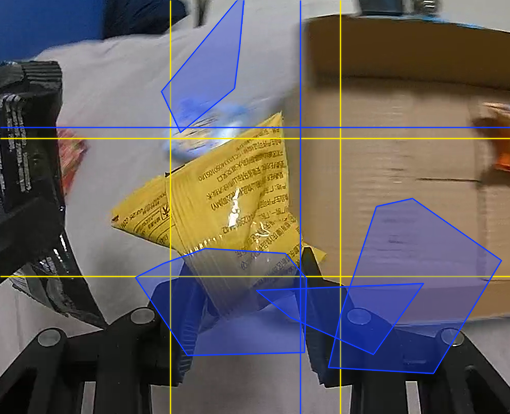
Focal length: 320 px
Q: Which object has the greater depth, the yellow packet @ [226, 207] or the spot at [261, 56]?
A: The spot at [261, 56].
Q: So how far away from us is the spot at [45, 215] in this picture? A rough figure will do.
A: 4 inches.
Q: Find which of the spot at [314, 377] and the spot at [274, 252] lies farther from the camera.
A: The spot at [314, 377].
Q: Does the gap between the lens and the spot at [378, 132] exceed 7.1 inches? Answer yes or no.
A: Yes.
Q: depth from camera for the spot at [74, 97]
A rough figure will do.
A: 17 inches.
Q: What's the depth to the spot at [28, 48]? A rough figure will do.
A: 22 inches.
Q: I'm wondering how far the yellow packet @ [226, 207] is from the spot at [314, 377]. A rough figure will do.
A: 12 inches.
